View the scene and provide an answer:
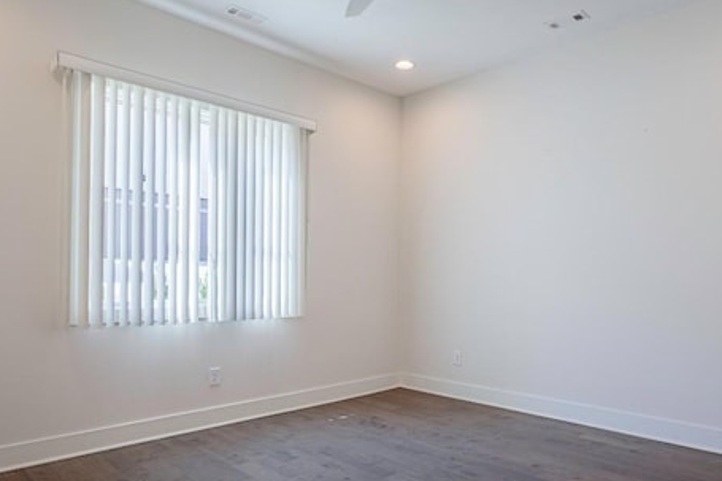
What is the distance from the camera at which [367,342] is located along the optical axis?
15.5 ft

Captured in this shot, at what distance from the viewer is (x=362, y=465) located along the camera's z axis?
2819 millimetres

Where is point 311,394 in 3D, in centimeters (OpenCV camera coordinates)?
(-40, 128, 424)

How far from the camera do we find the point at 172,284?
346 cm

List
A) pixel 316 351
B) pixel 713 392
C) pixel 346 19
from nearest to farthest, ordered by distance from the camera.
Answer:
1. pixel 713 392
2. pixel 346 19
3. pixel 316 351

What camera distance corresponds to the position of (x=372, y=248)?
481 centimetres

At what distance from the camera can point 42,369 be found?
3.04 m

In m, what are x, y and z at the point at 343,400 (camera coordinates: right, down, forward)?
(-0.14, 1.38, 4.38)

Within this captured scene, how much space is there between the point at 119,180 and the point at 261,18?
1456mm

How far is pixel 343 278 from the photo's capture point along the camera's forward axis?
4.56 m

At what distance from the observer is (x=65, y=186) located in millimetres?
3143

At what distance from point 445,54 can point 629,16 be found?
134cm

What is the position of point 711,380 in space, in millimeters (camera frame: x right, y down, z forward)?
(2170, 863, 2987)

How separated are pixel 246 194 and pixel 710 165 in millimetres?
3118

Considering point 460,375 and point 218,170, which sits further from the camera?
point 460,375

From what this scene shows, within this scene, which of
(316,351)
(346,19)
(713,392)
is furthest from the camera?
(316,351)

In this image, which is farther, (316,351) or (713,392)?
(316,351)

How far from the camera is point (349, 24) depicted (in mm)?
3730

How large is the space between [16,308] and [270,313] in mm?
1582

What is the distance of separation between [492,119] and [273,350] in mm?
2611

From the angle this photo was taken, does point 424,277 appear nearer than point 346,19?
No

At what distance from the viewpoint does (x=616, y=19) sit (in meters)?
3.51

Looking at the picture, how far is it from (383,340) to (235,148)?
2191 mm
